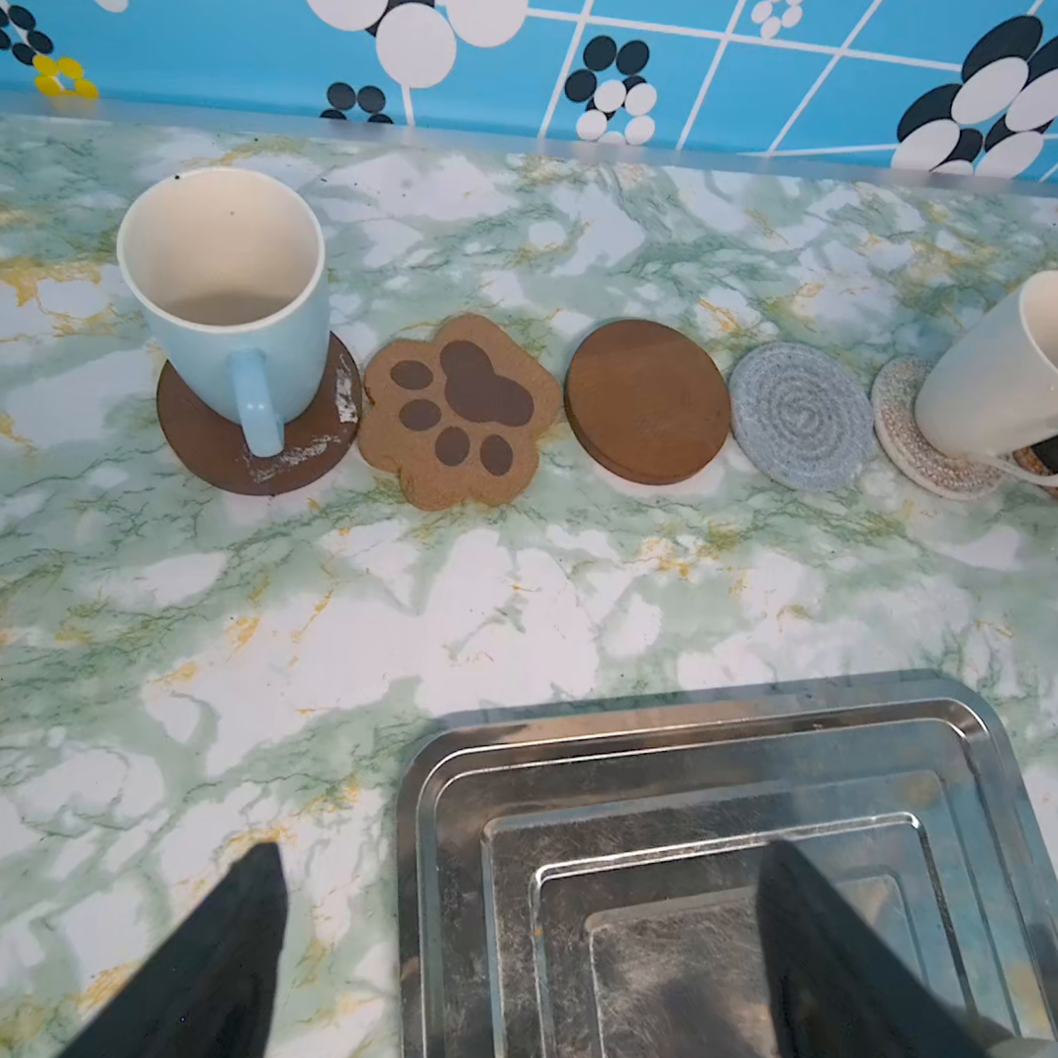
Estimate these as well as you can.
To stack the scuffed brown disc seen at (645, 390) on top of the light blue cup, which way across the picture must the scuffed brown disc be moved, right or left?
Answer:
left
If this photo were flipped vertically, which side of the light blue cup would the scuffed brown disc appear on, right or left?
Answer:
right
